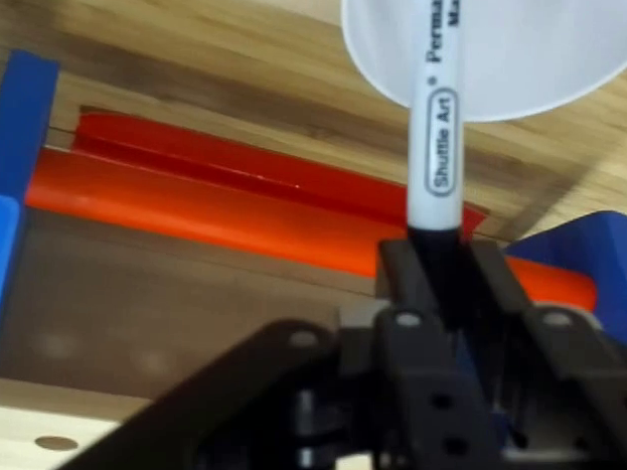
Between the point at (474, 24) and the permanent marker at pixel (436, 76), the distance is 2cm.
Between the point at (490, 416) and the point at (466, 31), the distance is 11cm.
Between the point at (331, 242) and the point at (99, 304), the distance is 13cm.
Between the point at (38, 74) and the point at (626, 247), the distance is 23cm.
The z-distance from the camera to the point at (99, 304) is 33cm.
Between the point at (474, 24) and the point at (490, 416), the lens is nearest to the point at (490, 416).
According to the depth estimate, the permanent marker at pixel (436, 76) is 17cm from the camera.
